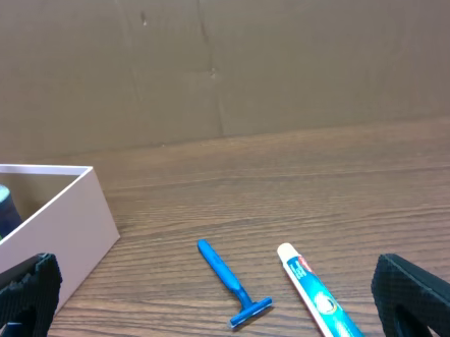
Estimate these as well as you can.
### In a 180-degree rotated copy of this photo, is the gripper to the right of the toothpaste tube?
yes

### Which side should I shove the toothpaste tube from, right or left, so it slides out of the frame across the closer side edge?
left

